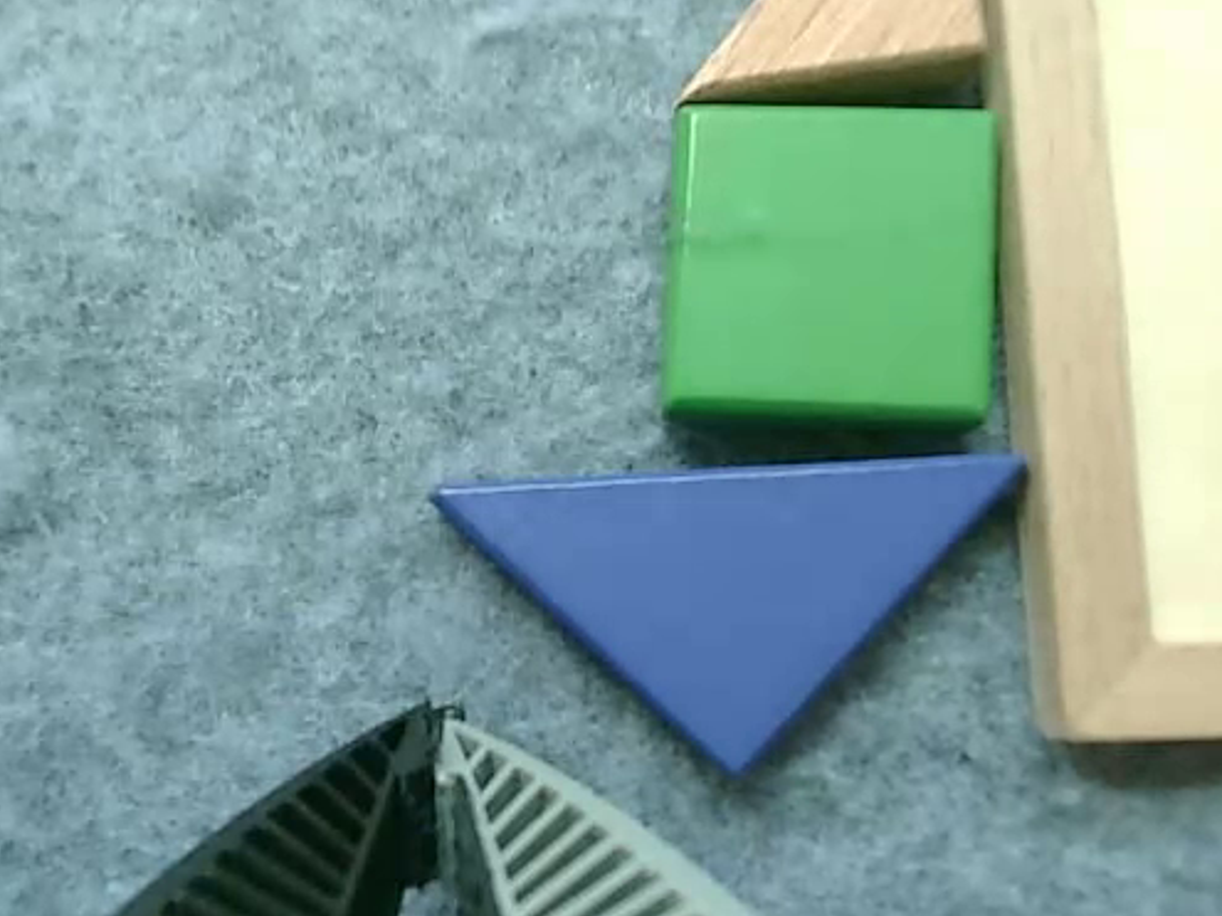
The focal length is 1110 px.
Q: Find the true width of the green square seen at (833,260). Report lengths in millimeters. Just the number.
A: 34
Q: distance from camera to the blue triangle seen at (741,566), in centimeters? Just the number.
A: 11.6
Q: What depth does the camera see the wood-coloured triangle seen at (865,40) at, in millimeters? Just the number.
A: 119
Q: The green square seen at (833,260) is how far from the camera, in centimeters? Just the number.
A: 11.7
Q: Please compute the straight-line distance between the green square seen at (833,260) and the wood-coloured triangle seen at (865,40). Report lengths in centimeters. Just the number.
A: 2.4
